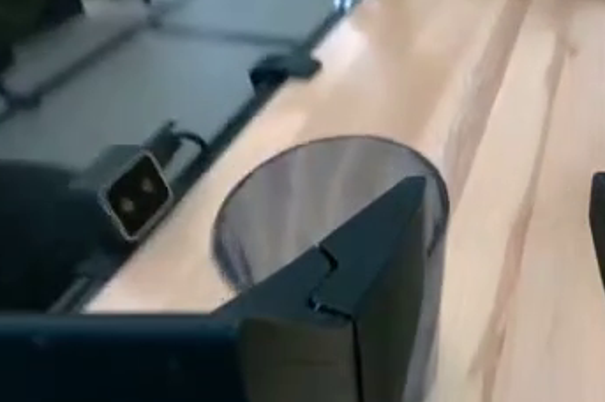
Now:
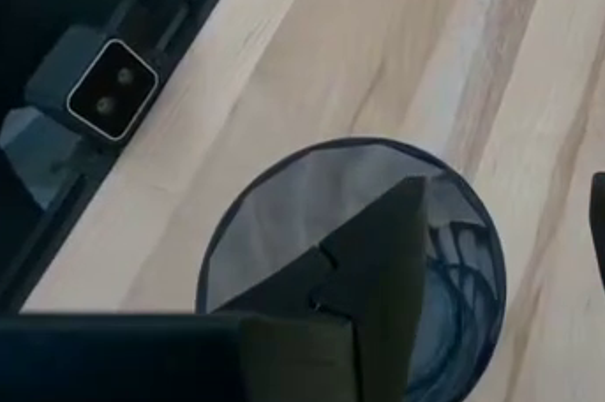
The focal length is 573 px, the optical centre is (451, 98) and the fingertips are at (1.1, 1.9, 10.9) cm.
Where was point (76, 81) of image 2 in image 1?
[112, 177]
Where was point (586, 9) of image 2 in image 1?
[524, 133]
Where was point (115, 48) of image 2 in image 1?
[144, 160]
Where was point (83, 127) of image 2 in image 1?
[110, 218]
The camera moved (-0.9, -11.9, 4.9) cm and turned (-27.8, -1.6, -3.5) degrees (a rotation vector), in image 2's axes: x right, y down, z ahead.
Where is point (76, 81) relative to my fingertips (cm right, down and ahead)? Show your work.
Same point in image 1: (112, 177)
Lens distortion: small
Corrected for the turn = (112, 177) rotated by (27.8, 1.6, 3.5) degrees = (118, -131)
Parallax in y = -131 - 81 = -212 px
Pixels from centre = -131 - 98 = -229 px
Depth = (focal length * move down - pixels from centre * move ahead) / parallax = (573 * (-11.9) - (-229) * 4.9) / (-212) = (-6818.7 - (-1122.1)) / (-212) = -5696.6 / (-212) = 26.9 cm
Right of the camera ≈ -17.8 cm
Down from the camera ≈ -0.8 cm
Offset = (right, down, depth) - fingertips = (-17.8, -0.8, 26.9) - (1.1, 1.9, 10.9) = (-18.9, -2.7, 16.0) cm
Is that point where the fingertips would close? no
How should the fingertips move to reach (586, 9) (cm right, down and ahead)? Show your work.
Same point in image 1: (524, 133)
Lens distortion: small
Corrected for the turn = (524, 133) rotated by (27.8, 1.6, 3.5) degrees = (555, -155)
Parallax in y = -155 - 9 = -164 px
Pixels from centre = -155 - 98 = -253 px
Depth = (focal length * move down - pixels from centre * move ahead) / parallax = (573 * (-11.9) - (-253) * 4.9) / (-164) = (-6818.7 - (-1239.7)) / (-164) = -5579 / (-164) = 34.0 cm
Right of the camera = (x - centre x) * depth / focal length = (586 - 451) * 34.0 / 573 = 8.0 cm
Down from the camera = (y - centre y) * depth / focal length = (9 - 98) * 34.0 / 573 = -5.3 cm
Offset = (right, down, depth) - fingertips = (8.0, -5.3, 34.0) - (1.1, 1.9, 10.9) = (6.9, -7.2, 23.1) cm
Is that point where the fingertips would close? no
